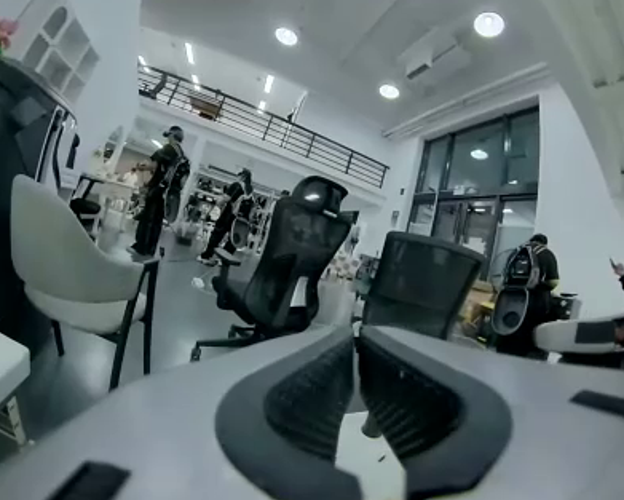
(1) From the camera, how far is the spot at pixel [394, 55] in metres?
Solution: 4.44 m
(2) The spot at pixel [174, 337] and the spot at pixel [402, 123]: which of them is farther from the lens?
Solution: The spot at pixel [402, 123]
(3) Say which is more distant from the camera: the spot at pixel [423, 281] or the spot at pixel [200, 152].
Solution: The spot at pixel [200, 152]
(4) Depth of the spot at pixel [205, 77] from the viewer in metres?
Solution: 5.84 m
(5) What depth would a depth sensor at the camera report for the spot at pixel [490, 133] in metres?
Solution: 4.11 m
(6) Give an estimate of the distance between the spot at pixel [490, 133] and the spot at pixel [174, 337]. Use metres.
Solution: 6.41 m
